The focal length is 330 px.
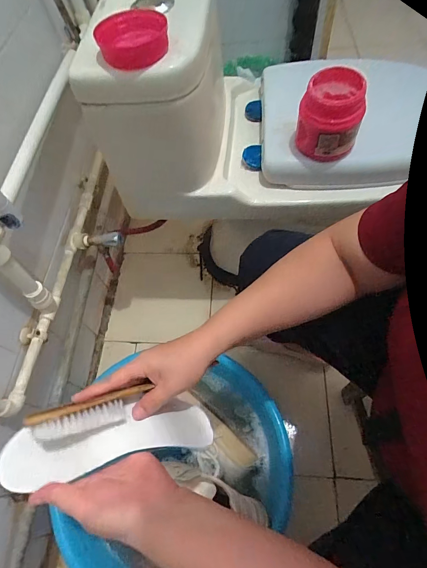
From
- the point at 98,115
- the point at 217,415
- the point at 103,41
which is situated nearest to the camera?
the point at 103,41

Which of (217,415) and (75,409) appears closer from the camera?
(75,409)

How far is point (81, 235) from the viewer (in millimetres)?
740

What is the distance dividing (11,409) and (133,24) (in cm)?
60.8

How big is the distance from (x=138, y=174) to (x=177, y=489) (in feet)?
1.631

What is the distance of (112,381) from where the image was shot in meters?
0.353

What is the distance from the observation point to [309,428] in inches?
31.46

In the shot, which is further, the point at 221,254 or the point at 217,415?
the point at 221,254

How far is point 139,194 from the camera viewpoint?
64.6 cm

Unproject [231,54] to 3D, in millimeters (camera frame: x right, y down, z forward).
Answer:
(57, -722, 1047)

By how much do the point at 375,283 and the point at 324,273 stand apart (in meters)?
0.061

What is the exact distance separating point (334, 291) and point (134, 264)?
0.828m

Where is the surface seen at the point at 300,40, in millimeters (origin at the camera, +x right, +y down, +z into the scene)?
(266, -743, 1017)

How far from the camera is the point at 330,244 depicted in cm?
38.7

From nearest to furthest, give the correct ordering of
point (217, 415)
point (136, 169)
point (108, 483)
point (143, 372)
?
point (108, 483) → point (143, 372) → point (136, 169) → point (217, 415)

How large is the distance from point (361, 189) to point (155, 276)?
27.65 inches

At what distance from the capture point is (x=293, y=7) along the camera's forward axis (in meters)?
0.937

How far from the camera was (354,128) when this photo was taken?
52.2 centimetres

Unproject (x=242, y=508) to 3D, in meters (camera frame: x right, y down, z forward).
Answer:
(0.049, 0.373, 0.553)

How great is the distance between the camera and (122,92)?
45.4 centimetres

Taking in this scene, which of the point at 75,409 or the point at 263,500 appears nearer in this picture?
the point at 75,409

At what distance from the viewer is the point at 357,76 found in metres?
0.526

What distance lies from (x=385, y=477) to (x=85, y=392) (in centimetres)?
39.7
